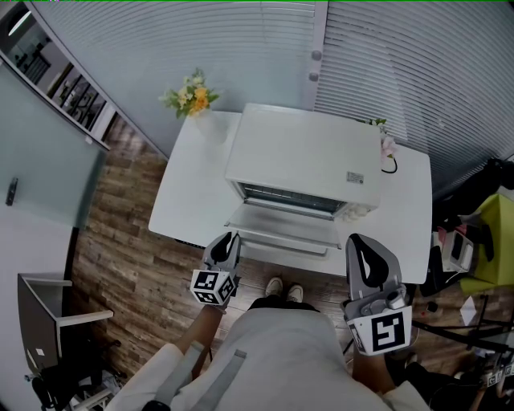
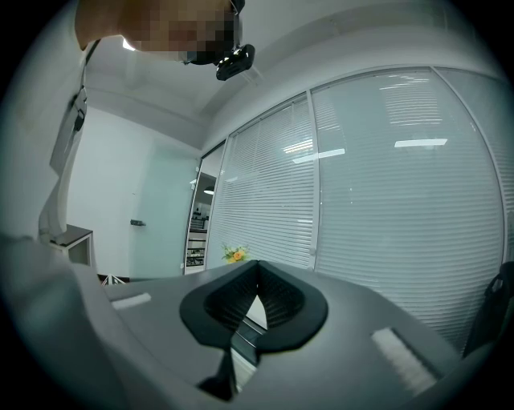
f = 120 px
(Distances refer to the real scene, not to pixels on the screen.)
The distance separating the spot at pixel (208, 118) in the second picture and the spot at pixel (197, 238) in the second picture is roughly 253 centimeters.
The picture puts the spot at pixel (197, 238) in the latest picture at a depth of 223 centimeters.
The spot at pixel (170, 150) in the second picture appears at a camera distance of 168 centimeters.
